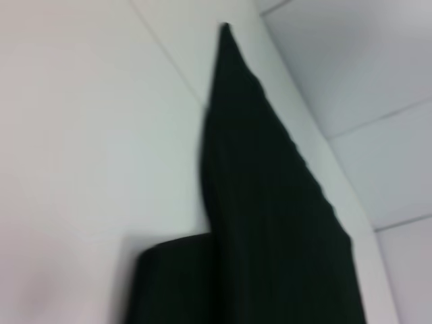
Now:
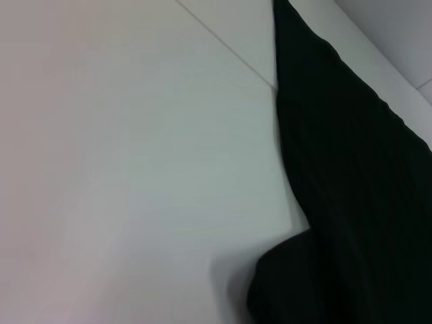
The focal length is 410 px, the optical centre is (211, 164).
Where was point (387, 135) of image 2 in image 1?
[291, 171]
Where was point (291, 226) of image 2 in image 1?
[193, 226]
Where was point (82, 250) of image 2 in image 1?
[15, 201]
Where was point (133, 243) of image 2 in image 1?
[59, 206]
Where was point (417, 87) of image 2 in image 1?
[327, 137]
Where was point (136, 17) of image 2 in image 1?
[98, 15]
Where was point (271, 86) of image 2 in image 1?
[202, 104]
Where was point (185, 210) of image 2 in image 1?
[108, 190]
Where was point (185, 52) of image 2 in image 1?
[135, 57]
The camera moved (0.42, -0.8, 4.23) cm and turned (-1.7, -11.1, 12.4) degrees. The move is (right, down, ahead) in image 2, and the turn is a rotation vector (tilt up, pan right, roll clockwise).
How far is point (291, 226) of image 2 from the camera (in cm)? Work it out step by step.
In image 1: (193, 226)
Lens distortion: small
Corrected for the turn = (193, 226) rotated by (1.7, 11.1, -12.4) degrees = (285, 208)
Shift in y = 208 - 226 = -18 px
Pixels from centre = 208 - 164 = 44 px
Depth = (focal length × move down - pixels from centre × move ahead) / shift = (410 × (-0.8) - 44 × 4.23) / (-18) = (-328 - 186.12) / (-18) = -514.12 / (-18) = 28.6 cm
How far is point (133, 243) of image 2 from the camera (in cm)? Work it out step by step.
In image 1: (59, 206)
Lens distortion: small
Corrected for the turn = (59, 206) rotated by (1.7, 11.1, -12.4) degrees = (154, 214)
Shift in y = 214 - 243 = -29 px
Pixels from centre = 214 - 164 = 50 px
Depth = (focal length × move down - pixels from centre × move ahead) / shift = (410 × (-0.8) - 50 × 4.23) / (-29) = (-328 - 211.5) / (-29) = -539.5 / (-29) = 18.6 cm
